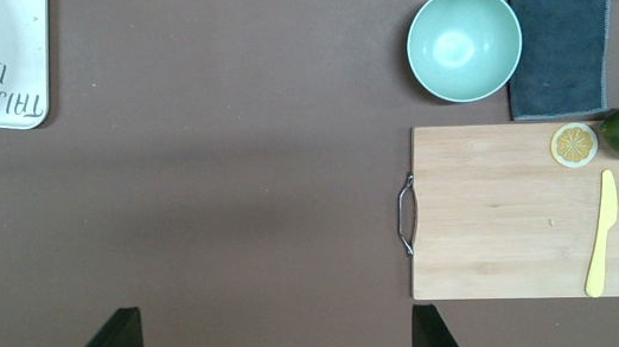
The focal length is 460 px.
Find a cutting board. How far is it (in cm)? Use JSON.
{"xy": [508, 218], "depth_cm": 60.5}
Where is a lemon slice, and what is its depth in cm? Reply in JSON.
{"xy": [575, 141], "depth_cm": 58.6}
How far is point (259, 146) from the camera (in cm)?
61.2
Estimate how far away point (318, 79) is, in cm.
59.9
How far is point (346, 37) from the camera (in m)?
0.591
